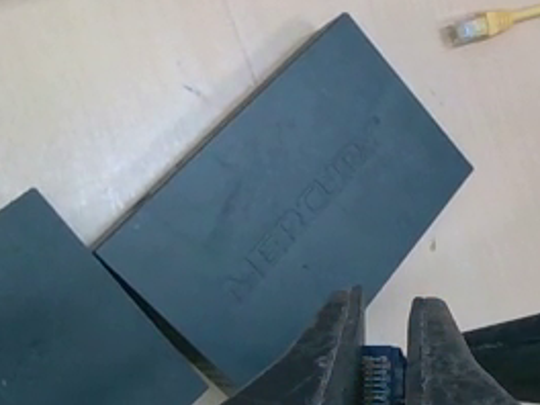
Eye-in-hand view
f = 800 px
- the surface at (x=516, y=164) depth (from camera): 431 mm.
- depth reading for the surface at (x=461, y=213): 409 mm.
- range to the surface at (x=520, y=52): 444 mm.
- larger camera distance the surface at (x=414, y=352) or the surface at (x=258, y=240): The surface at (x=258, y=240).
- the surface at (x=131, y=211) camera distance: 320 mm.
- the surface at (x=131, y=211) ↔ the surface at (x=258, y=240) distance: 51 mm.
